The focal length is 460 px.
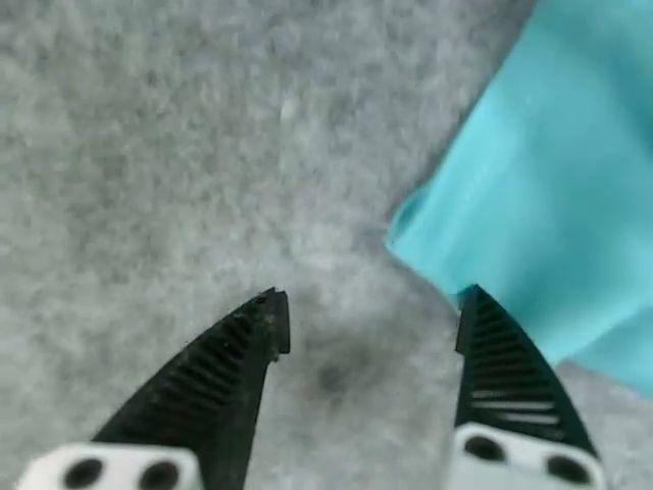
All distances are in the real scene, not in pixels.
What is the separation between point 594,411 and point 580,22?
12.5cm

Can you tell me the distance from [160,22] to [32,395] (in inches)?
4.87

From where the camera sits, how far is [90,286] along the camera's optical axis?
0.436ft

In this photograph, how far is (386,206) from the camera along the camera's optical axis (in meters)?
0.124

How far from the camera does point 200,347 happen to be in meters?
0.102

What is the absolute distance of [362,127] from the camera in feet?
0.377

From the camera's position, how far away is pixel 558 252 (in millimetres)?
131

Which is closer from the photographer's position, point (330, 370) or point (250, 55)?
point (250, 55)

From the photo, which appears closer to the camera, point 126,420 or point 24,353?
point 126,420

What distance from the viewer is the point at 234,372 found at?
0.321 ft

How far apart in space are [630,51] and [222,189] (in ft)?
0.341

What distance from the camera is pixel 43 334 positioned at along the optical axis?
14.0cm

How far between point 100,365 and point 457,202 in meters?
0.118

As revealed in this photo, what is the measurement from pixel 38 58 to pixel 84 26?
1.4cm

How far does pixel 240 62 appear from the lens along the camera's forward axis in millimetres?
108

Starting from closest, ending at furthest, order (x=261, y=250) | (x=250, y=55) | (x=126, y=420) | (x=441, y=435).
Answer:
(x=126, y=420), (x=250, y=55), (x=261, y=250), (x=441, y=435)

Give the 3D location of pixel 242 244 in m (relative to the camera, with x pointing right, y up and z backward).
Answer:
(-0.022, -0.002, -0.128)

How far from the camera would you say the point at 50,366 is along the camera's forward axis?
14.5 cm

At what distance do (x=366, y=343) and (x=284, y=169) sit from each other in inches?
2.39

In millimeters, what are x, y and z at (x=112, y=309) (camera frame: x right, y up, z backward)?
(-61, -21, -136)

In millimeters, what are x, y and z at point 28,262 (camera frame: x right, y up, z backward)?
(-81, -7, -129)

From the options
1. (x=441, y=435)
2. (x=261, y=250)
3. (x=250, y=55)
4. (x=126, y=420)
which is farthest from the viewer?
(x=441, y=435)
